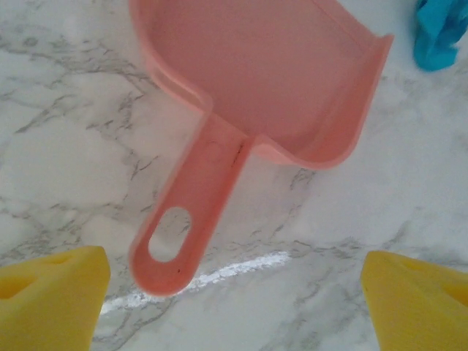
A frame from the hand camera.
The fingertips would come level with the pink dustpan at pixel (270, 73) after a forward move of 113 mm.
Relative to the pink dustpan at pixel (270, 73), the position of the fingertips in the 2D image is lower.
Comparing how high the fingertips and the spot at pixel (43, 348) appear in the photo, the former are higher.
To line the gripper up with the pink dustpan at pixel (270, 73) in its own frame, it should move 20 mm to the right and 41 mm up.
